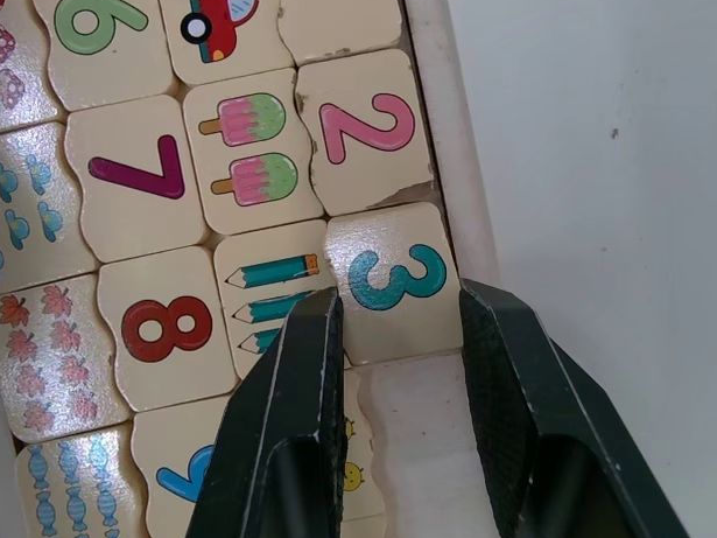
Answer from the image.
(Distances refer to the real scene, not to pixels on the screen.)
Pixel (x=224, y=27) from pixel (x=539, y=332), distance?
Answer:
94 mm
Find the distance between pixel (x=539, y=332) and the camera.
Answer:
74 mm
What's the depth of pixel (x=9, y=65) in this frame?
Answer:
104 mm
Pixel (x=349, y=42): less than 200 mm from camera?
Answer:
yes
